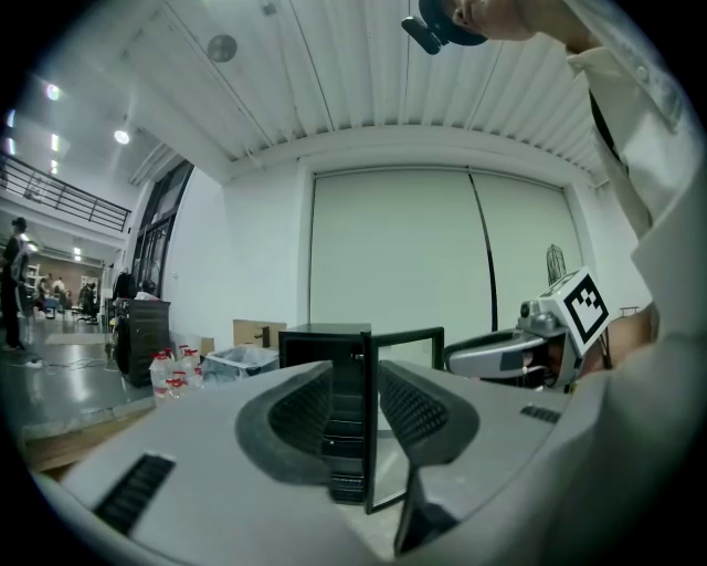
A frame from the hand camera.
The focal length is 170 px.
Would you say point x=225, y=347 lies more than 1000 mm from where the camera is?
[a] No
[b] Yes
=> b
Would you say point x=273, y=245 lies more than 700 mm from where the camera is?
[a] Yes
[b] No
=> a
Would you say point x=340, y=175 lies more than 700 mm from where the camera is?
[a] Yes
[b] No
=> a
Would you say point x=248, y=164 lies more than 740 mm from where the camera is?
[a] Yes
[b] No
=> a
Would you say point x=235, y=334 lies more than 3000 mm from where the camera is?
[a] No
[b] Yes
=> a
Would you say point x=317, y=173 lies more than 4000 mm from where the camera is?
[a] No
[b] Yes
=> a
